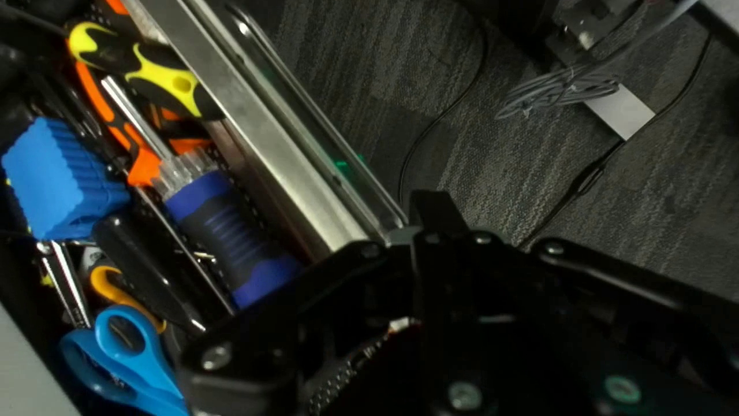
Need depth of the blue-handled driver at (231, 231) from the camera.
Options: 0.43 m | 0.21 m
0.21 m
How far away from the viewer does point (96, 323) sit?
Options: 0.37 m | 0.54 m | 0.18 m | 0.26 m
0.26 m
From the camera's point of view, is point (615, 281) or point (111, 381) farther away?
Options: point (615, 281) | point (111, 381)
point (111, 381)
What depth would a depth sensor at the camera report for point (187, 70)?
Options: 0.33 m | 0.21 m
0.21 m
which is nearer, point (325, 225) or point (609, 162)
Options: point (325, 225) | point (609, 162)
point (325, 225)
From this vantage point, how far off is point (373, 290)?
Options: 0.12 m | 0.20 m | 0.05 m | 0.08 m
0.12 m
If I drew a straight line from point (609, 162) to point (615, 281), how long would it be?
Options: 0.91 m | 1.93 m | 0.43 m
0.91 m
